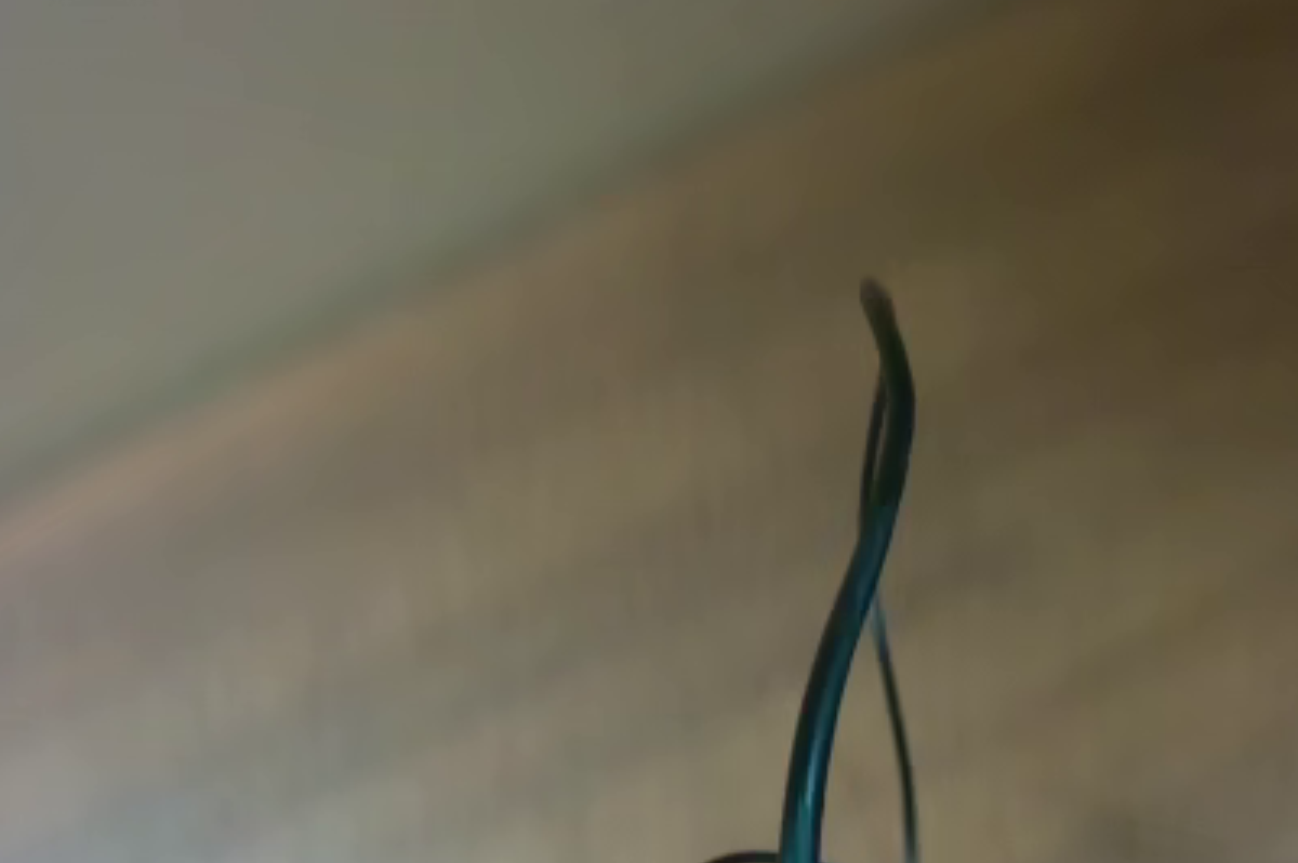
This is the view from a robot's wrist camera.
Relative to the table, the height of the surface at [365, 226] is 0.04 meters.
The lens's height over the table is 0.38 meters.
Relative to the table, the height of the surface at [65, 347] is 0.06 meters.
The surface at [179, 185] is 0.10 meters above the table.
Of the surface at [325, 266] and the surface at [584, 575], the surface at [584, 575] is lower.
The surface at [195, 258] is 0.07 meters above the table.
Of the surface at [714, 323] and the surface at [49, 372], the surface at [714, 323] is lower.
